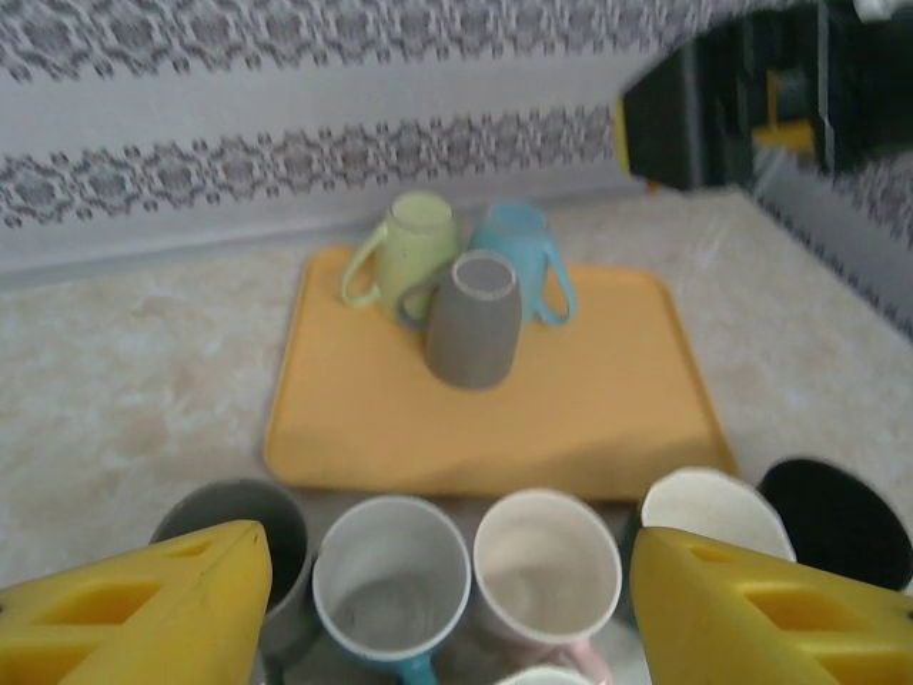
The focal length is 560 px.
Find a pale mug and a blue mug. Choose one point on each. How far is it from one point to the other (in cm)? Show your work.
Pale mug: at (417, 239), depth ≈ 47.0 cm
Blue mug: at (515, 231), depth ≈ 47.9 cm
Offset in the image plane ≈ 8.4 cm
Depth offset = 47.9 - 47.0 = 0.9 cm
Distance = √(offset in the image plane² + depth offset²) = √(8.4² + 0.9²) = 8.4 cm
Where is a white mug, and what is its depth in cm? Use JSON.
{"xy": [547, 562], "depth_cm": 35.2}
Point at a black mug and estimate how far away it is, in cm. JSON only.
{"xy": [845, 531], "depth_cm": 36.4}
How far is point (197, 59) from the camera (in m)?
0.477
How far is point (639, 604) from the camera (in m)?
0.091
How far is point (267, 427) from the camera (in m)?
0.439
